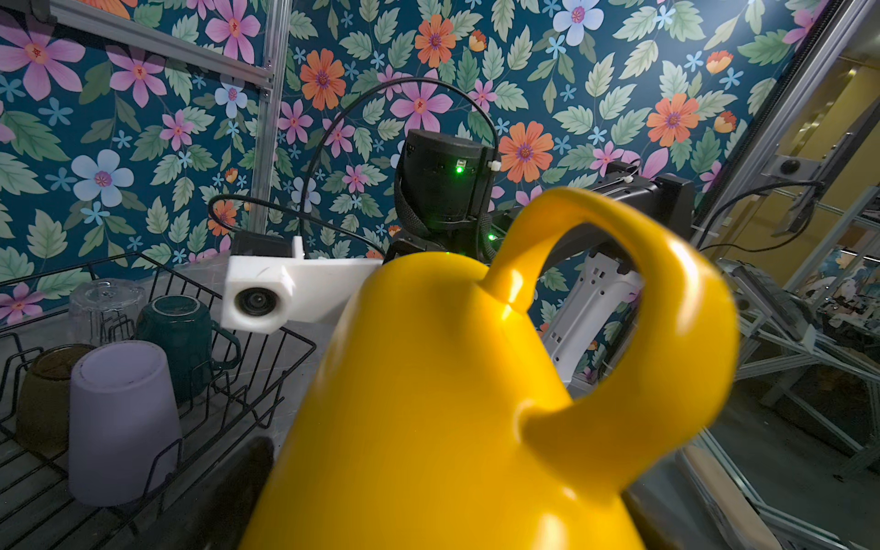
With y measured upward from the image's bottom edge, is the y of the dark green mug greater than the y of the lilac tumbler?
yes

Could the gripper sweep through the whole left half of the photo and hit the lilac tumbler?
yes

